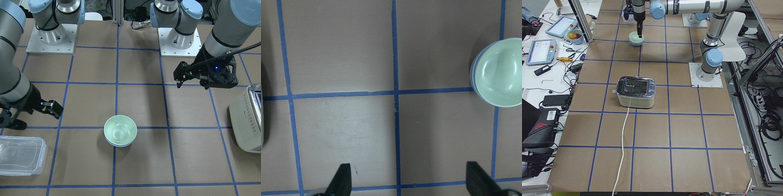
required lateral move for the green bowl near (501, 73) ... right
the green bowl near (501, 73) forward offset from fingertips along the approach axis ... 0.278 m
